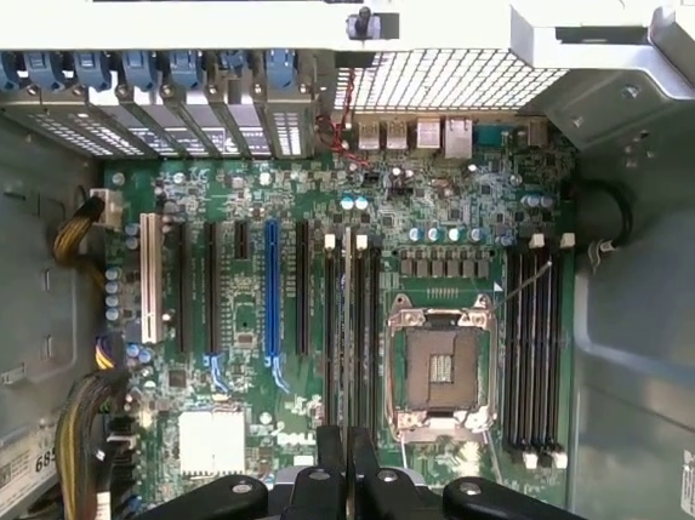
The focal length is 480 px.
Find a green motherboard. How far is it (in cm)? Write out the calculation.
Pixel: (222, 405)
Endpoints: (107, 315), (505, 314)
Apparent size = sqrt((505 - 107)^2 + (315 - 314)^2) = 398 px
True size: about 27.0 cm
Depth = focal length * true size / apparent size = 480 * 27.0 / 398 = 32.6 cm
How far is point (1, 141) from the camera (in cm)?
22.9
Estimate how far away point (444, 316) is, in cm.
32.5
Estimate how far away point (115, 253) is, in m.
0.326
